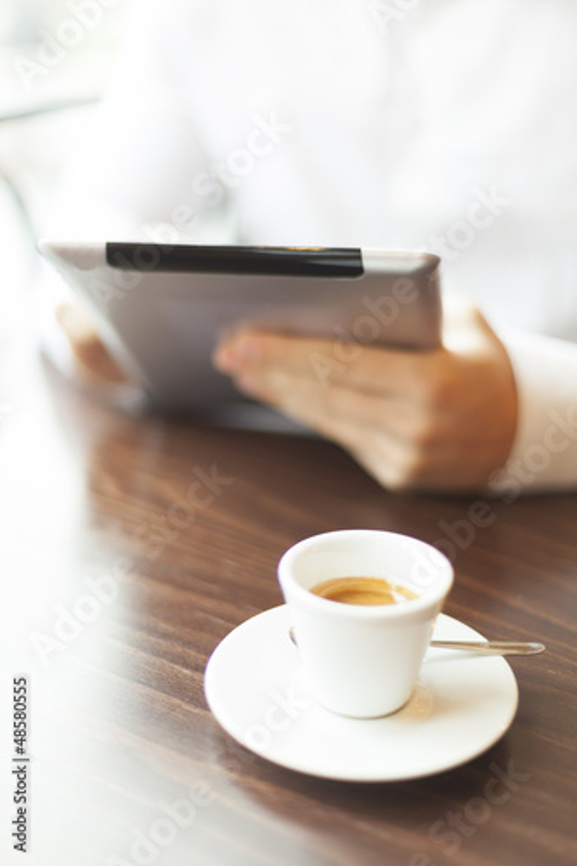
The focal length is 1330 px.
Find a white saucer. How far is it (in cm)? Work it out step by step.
Pixel: (357, 743)
Edges: (205, 691), (510, 719)
Apparent span = sqrt((510 - 205)**2 + (719 - 691)**2) = 306 px
True span ~ 11.1 cm
Depth = focal length * true span / apparent span = 1330 * 11.1 / 306 = 48.2 cm
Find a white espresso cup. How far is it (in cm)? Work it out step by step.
Pixel: (363, 633)
Edges: (359, 717), (366, 530)
Apparent span = sqrt((366 - 359)**2 + (717 - 530)**2) = 187 px
True span ~ 6.8 cm
Depth = focal length * true span / apparent span = 1330 * 6.8 / 187 = 48.4 cm
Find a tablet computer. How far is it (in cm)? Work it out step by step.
Pixel: (236, 295)
Edges: (90, 312), (437, 298)
Apparent span = sqrt((437 - 90)**2 + (312 - 298)**2) = 347 px
True span ~ 16.7 cm
Depth = focal length * true span / apparent span = 1330 * 16.7 / 347 = 64.0 cm
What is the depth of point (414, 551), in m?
0.511
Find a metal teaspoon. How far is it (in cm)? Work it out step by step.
Pixel: (480, 646)
Edges: (290, 636), (543, 650)
Apparent span = sqrt((543 - 290)**2 + (650 - 636)**2) = 253 px
True span ~ 9.8 cm
Depth = focal length * true span / apparent span = 1330 * 9.8 / 253 = 51.5 cm
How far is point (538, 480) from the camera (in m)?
0.694
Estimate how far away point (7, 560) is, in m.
0.604
